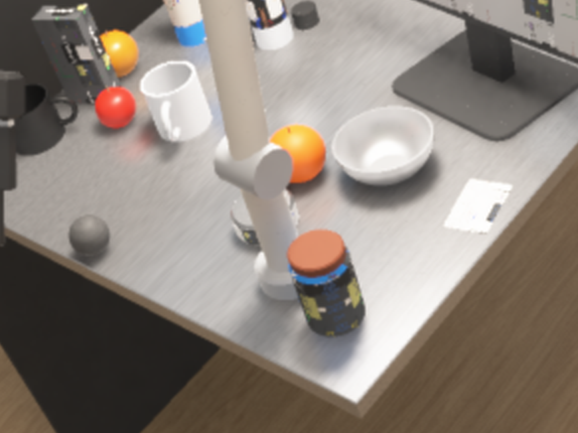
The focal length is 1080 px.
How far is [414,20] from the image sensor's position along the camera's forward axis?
1.686 m

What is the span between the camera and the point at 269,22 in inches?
66.65

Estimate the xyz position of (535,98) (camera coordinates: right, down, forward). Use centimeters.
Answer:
(32.0, -15.5, 146.5)

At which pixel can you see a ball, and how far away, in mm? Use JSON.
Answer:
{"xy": [88, 235], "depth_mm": 1425}

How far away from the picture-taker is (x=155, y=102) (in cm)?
156.4

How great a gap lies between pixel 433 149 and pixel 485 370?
97.6 cm

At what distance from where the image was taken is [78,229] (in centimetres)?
142.8

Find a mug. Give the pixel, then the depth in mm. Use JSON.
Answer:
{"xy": [42, 122], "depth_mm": 1651}

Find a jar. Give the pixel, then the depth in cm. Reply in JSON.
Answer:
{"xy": [326, 283], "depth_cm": 118.9}

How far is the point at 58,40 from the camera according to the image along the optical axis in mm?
1665

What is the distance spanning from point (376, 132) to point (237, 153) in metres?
0.336

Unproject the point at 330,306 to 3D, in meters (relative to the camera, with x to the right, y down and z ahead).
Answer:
(0.046, 0.101, 1.214)

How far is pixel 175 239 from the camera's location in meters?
1.448

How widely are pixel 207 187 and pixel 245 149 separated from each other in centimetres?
34.1

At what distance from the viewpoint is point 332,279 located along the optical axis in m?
1.189

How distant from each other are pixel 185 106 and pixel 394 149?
12.46 inches

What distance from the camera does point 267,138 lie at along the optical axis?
1.188 metres
